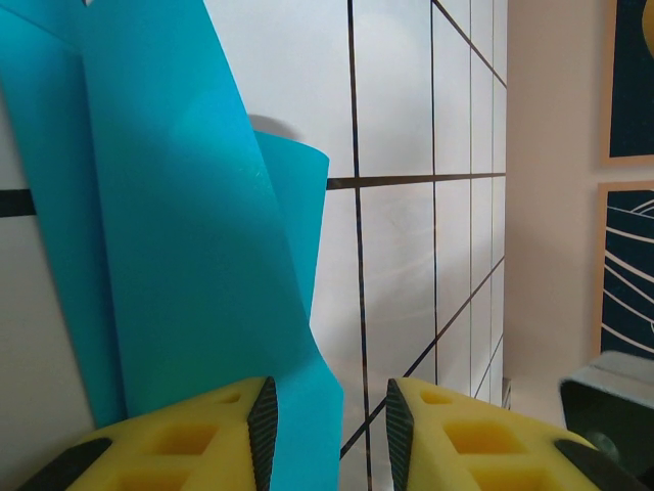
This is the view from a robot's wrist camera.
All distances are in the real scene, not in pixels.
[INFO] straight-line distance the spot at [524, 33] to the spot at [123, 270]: 58 cm
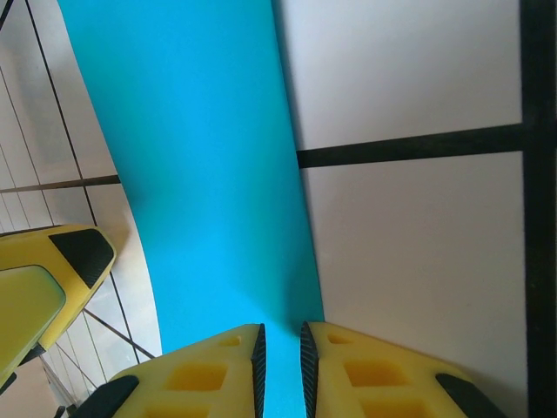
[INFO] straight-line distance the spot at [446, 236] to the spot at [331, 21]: 5 cm
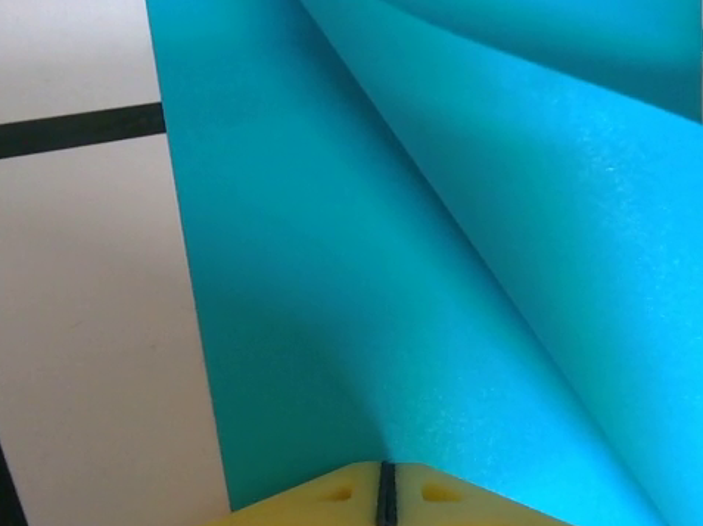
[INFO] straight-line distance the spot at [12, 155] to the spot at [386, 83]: 5 cm
